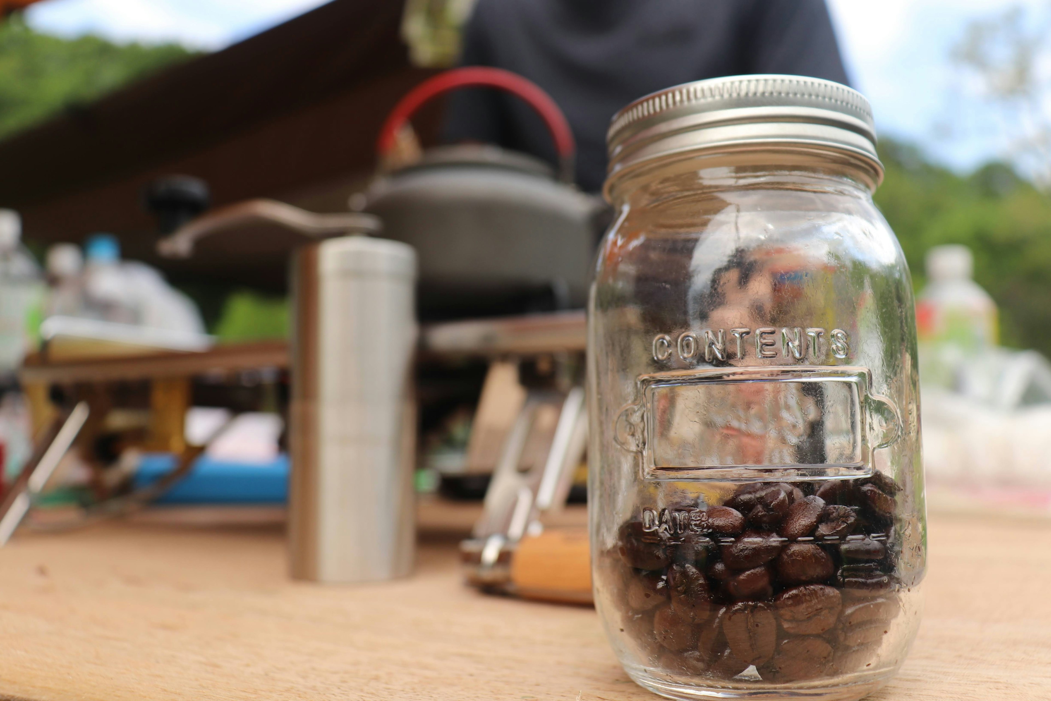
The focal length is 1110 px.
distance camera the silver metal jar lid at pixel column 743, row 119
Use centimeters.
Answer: 30.8
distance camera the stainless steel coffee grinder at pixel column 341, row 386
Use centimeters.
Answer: 47.8
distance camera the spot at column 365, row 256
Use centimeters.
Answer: 48.1
